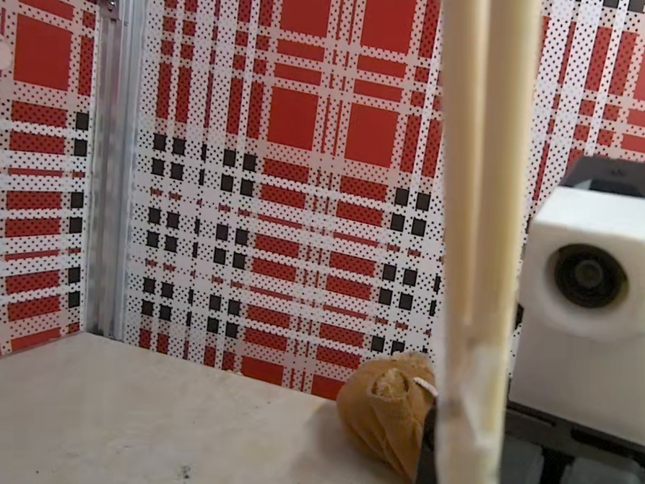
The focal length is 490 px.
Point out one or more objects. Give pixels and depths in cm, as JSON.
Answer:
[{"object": "disposable chopsticks", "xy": [484, 152], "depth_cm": 4.8}]

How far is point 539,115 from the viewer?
0.590 metres

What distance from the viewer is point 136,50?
31.29 inches

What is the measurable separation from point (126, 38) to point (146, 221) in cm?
23.4

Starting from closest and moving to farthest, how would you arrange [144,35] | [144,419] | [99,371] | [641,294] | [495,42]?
[495,42], [641,294], [144,419], [99,371], [144,35]

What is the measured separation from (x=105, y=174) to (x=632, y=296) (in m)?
0.805

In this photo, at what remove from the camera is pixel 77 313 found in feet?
2.700

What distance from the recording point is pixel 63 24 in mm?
732

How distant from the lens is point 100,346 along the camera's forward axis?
0.742m

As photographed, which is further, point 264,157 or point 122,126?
point 122,126

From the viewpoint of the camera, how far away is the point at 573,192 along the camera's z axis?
117mm

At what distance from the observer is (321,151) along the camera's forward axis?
2.334 ft

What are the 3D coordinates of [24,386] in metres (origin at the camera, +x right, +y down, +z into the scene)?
(-0.305, 0.150, 0.627)

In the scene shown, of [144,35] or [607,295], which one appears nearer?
[607,295]

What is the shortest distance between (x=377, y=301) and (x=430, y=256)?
100 mm

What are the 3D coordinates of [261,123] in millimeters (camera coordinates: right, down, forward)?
(-72, -151, 741)

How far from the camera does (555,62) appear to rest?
57.7 cm

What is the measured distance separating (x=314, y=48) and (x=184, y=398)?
44.8cm
